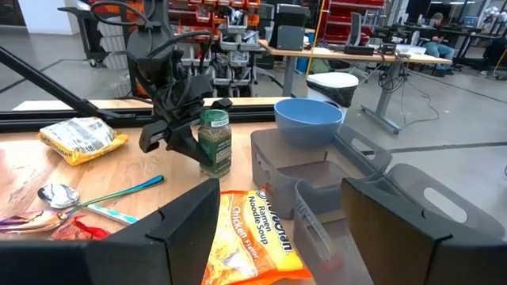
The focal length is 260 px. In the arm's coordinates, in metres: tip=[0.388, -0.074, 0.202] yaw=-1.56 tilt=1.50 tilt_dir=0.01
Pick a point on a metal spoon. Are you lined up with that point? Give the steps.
Metal spoon: pixel (41, 221)
Spot straight below the gripper: below the picture
Error right in the picture: about -0.266 m
Error up in the picture: about 0.151 m
Picture right, in the arm's axes = (cos(yaw), sin(yaw)) = (cos(-1.56), sin(-1.56)) = (0.011, -1.000)
Picture up, in the arm's axes = (-sin(yaw), cos(yaw)) = (1.000, 0.011)
Move = error right * picture right + error up * picture up = -0.266 * (0.011, -1.000) + 0.151 * (1.000, 0.011) = (0.148, 0.268) m
New position = tip + move = (0.388, -0.074) + (0.148, 0.268) = (0.536, 0.194) m
Length of the move = sqrt(0.148^2 + 0.268^2) = 0.306 m
Lined up (within 0.02 m)? 0.306 >= 0.02, so no
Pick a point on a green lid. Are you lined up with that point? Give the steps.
Green lid: pixel (214, 117)
Spot straight below the gripper: below the picture
Error right in the picture: about -0.072 m
Error up in the picture: about 0.290 m
Picture right, in the arm's axes = (cos(yaw), sin(yaw)) = (cos(-1.56), sin(-1.56)) = (0.011, -1.000)
Picture up, in the arm's axes = (-sin(yaw), cos(yaw)) = (1.000, 0.011)
Move = error right * picture right + error up * picture up = -0.072 * (0.011, -1.000) + 0.290 * (1.000, 0.011) = (0.289, 0.075) m
New position = tip + move = (0.388, -0.074) + (0.289, 0.075) = (0.677, 0.001) m
Length of the move = sqrt(0.289^2 + 0.075^2) = 0.299 m
Lined up (within 0.02 m)? 0.299 >= 0.02, so no
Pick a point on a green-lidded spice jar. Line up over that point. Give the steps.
Green-lidded spice jar: pixel (215, 134)
Spot straight below the gripper: below the picture
Error right in the picture: about -0.067 m
Error up in the picture: about 0.275 m
Picture right, in the arm's axes = (cos(yaw), sin(yaw)) = (cos(-1.56), sin(-1.56)) = (0.011, -1.000)
Picture up, in the arm's axes = (-sin(yaw), cos(yaw)) = (1.000, 0.011)
Move = error right * picture right + error up * picture up = -0.067 * (0.011, -1.000) + 0.275 * (1.000, 0.011) = (0.274, 0.070) m
New position = tip + move = (0.388, -0.074) + (0.274, 0.070) = (0.662, -0.004) m
Length of the move = sqrt(0.274^2 + 0.070^2) = 0.283 m
Already lined up (within 0.02 m)? 0.283 >= 0.02, so no
